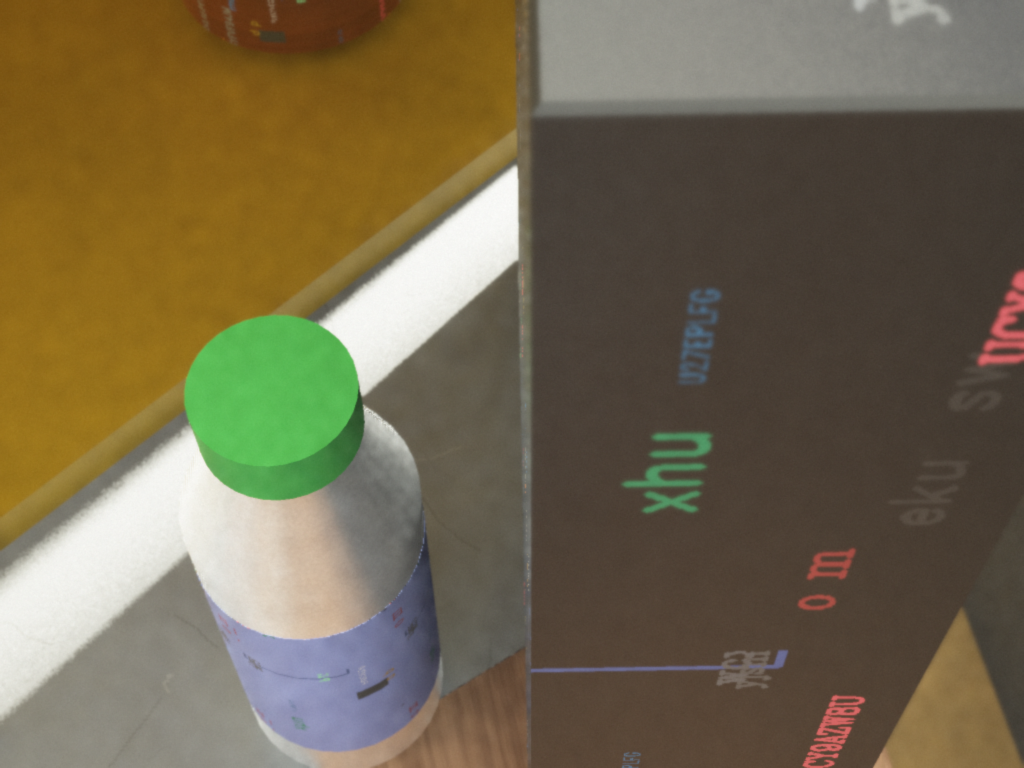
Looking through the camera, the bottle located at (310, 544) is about 12 in away.
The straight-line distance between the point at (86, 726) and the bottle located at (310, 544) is 5 in.
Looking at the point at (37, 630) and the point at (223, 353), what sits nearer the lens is the point at (223, 353).
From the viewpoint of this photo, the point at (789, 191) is 6 in away.
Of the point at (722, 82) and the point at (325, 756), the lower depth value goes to the point at (722, 82).
